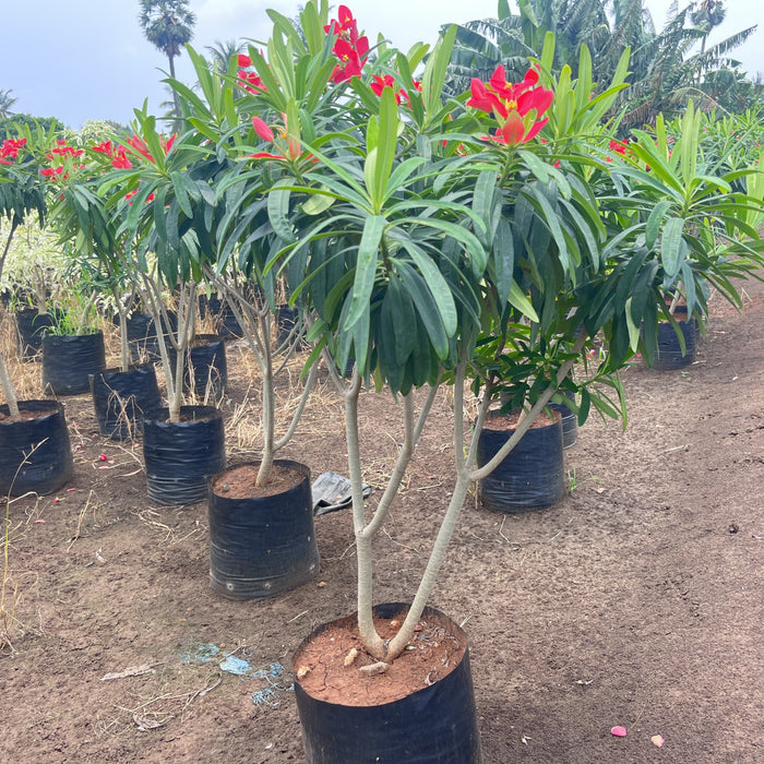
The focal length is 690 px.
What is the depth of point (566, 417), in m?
4.04
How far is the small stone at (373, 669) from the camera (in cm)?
164.6
